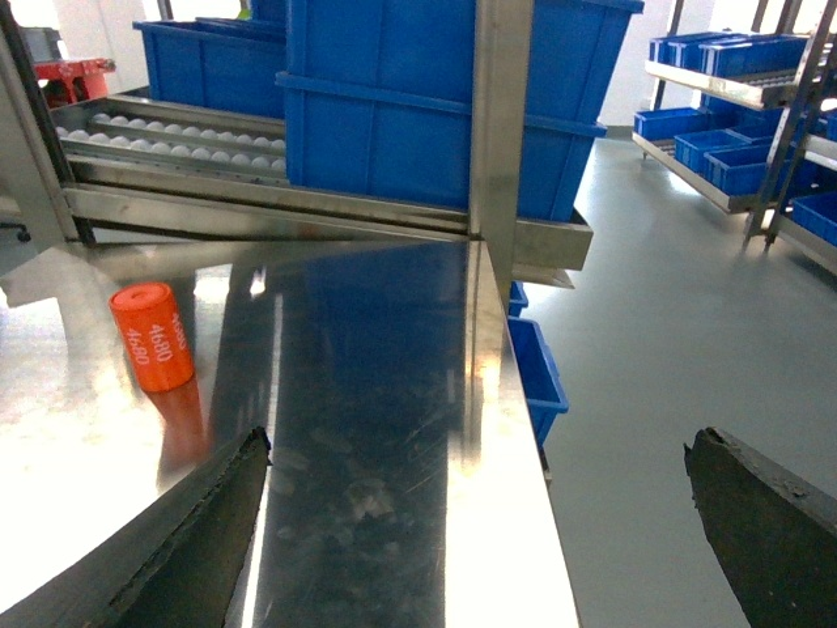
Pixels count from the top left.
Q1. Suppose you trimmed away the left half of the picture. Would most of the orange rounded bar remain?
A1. No.

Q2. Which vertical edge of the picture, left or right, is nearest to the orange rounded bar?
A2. Left.

